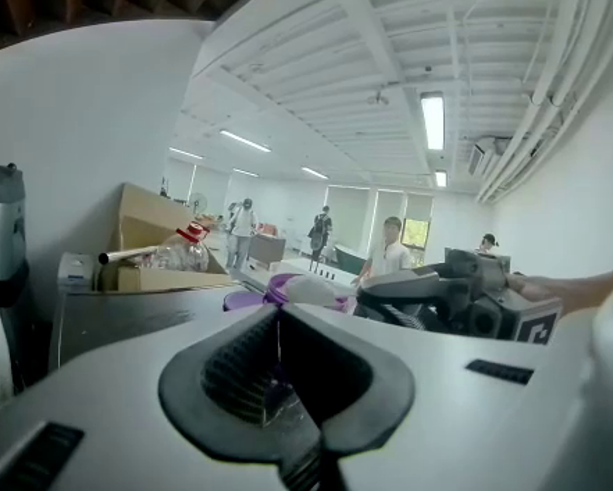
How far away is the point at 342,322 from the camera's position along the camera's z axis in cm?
9.4

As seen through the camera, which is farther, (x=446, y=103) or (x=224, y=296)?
(x=446, y=103)

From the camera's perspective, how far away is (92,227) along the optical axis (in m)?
0.903

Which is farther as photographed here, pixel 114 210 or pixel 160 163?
pixel 160 163

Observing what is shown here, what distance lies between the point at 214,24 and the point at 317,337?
198.4cm

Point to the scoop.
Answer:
[313, 291]

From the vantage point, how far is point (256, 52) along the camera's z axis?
1425mm

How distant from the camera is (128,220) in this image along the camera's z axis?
0.945 m

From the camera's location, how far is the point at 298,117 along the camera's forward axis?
280.0 cm

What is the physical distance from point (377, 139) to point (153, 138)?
10.662 feet

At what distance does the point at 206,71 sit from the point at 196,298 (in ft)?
6.958

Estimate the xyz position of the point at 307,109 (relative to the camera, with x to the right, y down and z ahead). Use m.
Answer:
(0.066, -1.858, 2.510)

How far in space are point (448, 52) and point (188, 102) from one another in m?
3.406

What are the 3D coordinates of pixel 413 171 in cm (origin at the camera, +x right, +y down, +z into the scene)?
(241.1, -153.2, 428.5)

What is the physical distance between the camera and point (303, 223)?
480.1 centimetres

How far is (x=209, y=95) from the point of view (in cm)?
224.6

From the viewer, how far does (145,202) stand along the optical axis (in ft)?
3.522

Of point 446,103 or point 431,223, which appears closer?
point 446,103
